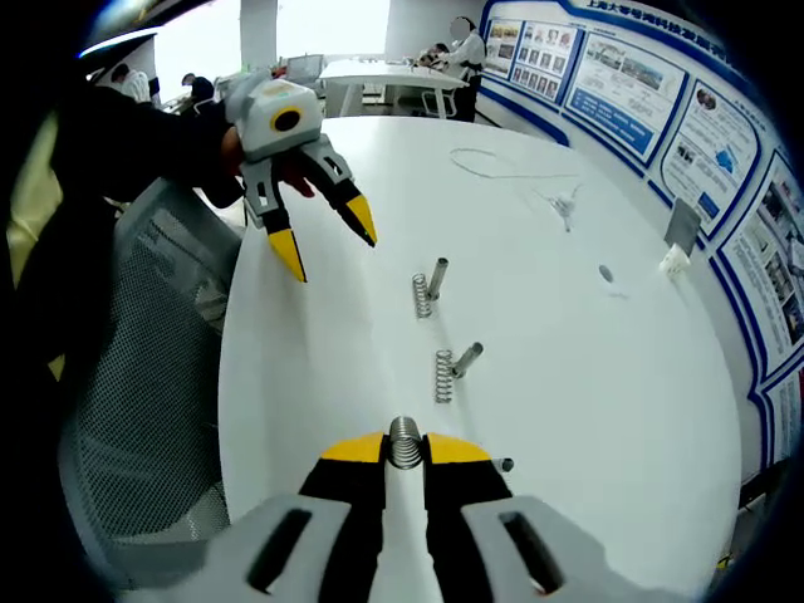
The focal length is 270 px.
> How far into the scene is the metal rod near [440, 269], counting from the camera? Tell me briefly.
It's about 260 mm away.
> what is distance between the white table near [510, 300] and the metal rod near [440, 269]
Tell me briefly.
I'd say 115 mm.
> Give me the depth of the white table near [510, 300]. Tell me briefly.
Around 315 mm.
